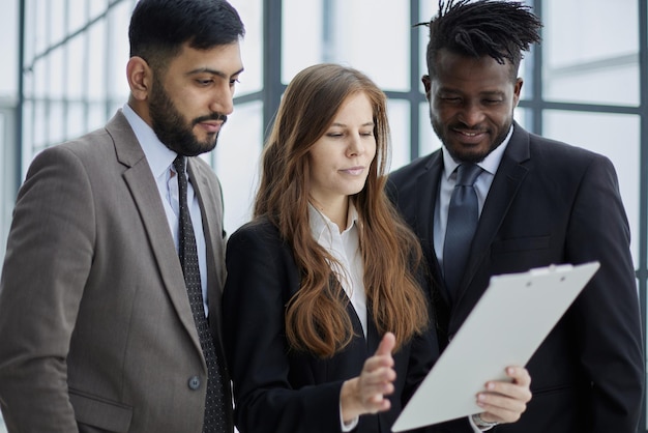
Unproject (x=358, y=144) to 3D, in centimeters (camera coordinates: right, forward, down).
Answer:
(9, 222, -18)

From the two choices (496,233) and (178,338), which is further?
(496,233)

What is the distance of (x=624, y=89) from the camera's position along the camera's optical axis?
5.25 meters

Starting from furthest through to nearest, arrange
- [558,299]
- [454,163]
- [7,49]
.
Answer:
[7,49]
[454,163]
[558,299]

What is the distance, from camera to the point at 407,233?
2422 mm

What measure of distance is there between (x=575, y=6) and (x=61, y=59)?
17.4 feet

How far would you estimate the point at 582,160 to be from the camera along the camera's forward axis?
2.43 meters

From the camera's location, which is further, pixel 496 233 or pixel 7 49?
pixel 7 49

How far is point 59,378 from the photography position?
1.84 metres

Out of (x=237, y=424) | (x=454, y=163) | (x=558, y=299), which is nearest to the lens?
(x=558, y=299)

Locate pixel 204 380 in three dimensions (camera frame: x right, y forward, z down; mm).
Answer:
(-271, 2043, 372)

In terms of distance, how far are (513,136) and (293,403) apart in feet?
3.43

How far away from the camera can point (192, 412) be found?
2031mm

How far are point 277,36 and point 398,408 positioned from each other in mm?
2399

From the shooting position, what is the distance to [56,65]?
8.70 meters

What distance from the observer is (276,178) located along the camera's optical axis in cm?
230

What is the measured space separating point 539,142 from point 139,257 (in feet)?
3.97

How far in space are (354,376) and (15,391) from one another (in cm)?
76

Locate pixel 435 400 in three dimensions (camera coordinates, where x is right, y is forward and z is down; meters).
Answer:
(0.22, 1.78, 0.36)

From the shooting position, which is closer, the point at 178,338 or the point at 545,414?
the point at 178,338

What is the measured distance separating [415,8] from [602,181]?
2447 mm

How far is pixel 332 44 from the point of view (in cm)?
452

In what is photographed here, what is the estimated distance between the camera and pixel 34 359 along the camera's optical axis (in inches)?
71.4
